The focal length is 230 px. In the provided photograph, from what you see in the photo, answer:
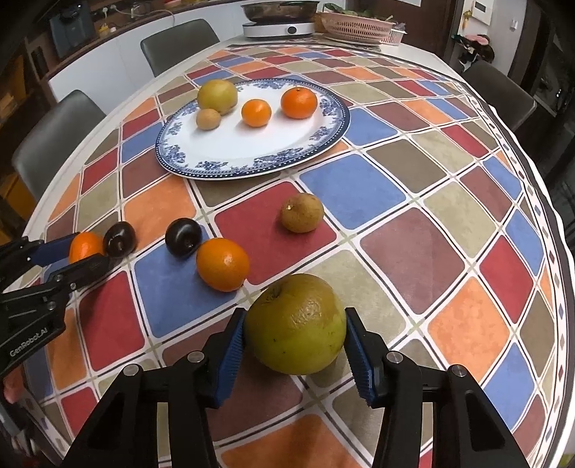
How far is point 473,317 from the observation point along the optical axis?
0.388 feet

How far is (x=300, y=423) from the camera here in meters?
0.10

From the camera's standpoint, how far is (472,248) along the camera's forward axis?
147 millimetres

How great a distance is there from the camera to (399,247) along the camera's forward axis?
150 millimetres

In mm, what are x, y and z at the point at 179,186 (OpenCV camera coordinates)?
(-99, -45, 192)

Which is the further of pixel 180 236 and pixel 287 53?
pixel 287 53

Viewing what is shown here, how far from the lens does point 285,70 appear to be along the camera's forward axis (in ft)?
1.12

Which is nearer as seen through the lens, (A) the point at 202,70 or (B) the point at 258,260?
(B) the point at 258,260

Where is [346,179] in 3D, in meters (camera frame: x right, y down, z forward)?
(0.049, -0.046, 0.185)

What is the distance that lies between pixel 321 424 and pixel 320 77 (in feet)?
1.40

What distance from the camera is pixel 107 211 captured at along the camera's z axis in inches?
7.34

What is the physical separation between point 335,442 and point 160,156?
0.28m

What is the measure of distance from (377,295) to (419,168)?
142 millimetres

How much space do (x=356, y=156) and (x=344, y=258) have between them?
10.6 cm

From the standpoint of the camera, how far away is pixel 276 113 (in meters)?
0.24

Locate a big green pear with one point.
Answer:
(296, 325)

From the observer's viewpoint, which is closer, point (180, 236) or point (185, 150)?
point (180, 236)

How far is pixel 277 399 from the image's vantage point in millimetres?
104
